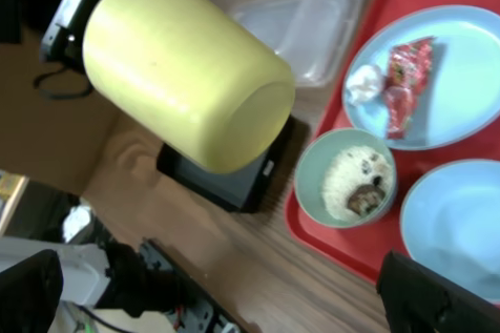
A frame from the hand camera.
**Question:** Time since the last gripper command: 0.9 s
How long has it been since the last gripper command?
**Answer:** It has been 0.9 s since the last gripper command.

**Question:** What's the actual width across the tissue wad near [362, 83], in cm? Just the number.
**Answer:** 5.2

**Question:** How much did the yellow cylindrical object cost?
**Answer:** I can't tell from the photo what the yellow cylindrical object cost.

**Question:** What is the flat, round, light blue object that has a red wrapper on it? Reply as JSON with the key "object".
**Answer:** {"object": "plate"}

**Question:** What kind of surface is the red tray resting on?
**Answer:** The red tray is resting on a brown surface with a wood-grain look.

